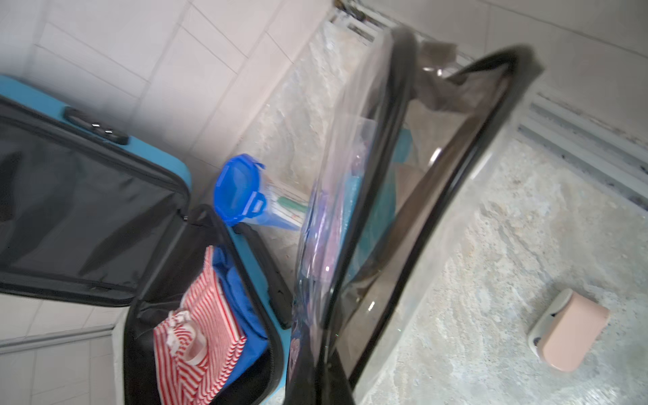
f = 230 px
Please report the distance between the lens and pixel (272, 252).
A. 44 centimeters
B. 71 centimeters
A.
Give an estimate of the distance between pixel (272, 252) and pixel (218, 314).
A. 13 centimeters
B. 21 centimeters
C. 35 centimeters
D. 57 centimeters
A.
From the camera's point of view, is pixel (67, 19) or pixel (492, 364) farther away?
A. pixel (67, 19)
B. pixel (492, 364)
A.
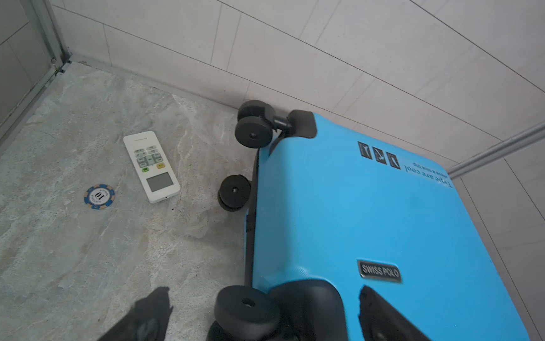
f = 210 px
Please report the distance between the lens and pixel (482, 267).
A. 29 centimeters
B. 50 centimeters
A.
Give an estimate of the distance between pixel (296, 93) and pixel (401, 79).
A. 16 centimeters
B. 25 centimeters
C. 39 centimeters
B.
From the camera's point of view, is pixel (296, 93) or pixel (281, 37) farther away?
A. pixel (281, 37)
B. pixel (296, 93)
B.
